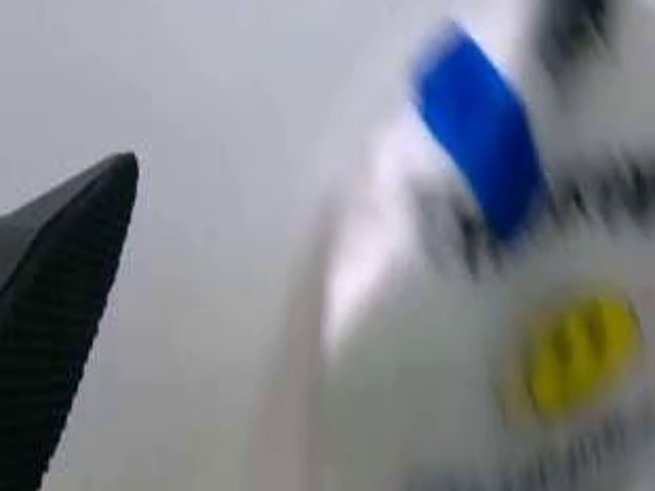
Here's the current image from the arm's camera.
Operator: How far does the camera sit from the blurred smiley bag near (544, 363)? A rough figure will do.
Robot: Approximately 45cm.
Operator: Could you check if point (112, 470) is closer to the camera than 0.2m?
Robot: No
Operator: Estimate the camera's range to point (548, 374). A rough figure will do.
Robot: Estimated at 46cm.
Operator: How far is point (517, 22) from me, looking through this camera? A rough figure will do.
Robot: Roughly 40cm.
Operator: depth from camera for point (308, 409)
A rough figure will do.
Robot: I'd say 44cm.
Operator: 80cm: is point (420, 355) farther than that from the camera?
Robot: No
